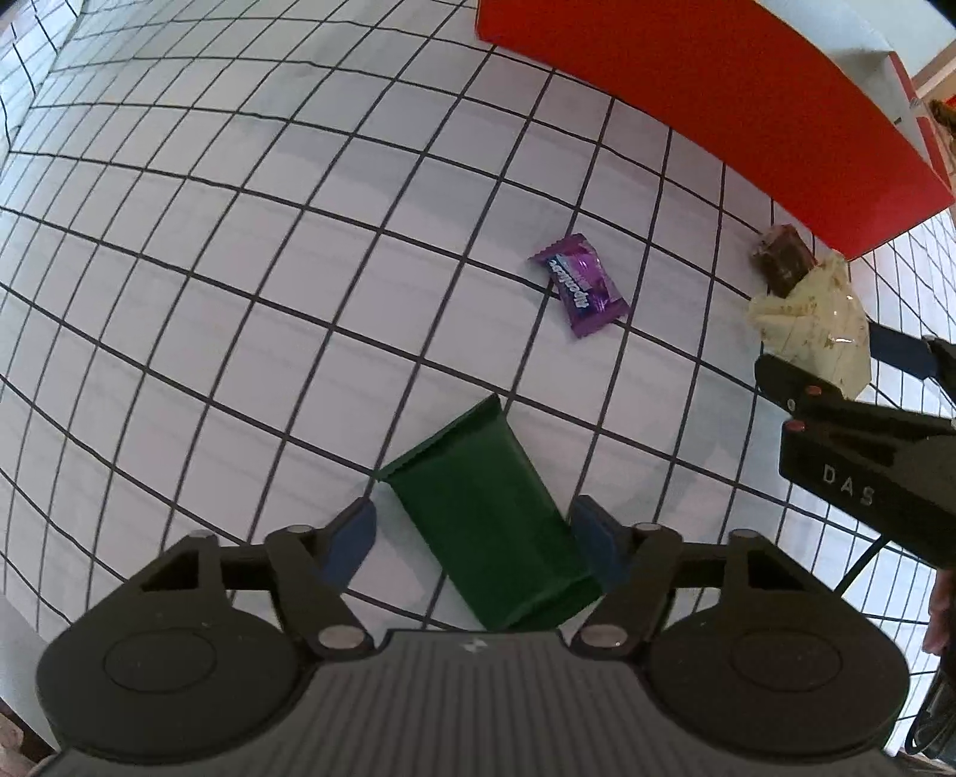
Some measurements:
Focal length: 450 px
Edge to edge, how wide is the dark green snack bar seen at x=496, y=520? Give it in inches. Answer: Probably around 1.8 inches.
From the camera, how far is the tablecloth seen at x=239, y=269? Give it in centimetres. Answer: Somewhere near 17.0 centimetres.
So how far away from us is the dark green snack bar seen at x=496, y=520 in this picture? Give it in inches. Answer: Depth: 5.8 inches.
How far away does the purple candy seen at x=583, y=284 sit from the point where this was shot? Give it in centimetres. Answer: The purple candy seen at x=583, y=284 sits about 17.4 centimetres away.
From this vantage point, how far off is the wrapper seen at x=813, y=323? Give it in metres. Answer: The wrapper seen at x=813, y=323 sits about 0.155 metres away.
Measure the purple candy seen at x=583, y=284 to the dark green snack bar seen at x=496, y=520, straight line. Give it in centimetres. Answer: They're about 9.9 centimetres apart.
